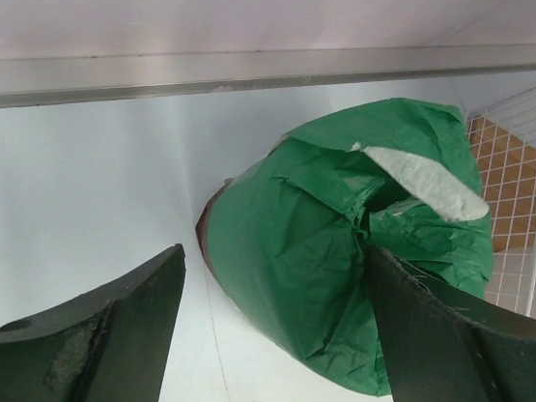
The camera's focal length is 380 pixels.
Prompt: to reach the roll at (324, 244) do the jaws go right?
1) Yes
2) No
Response: 1

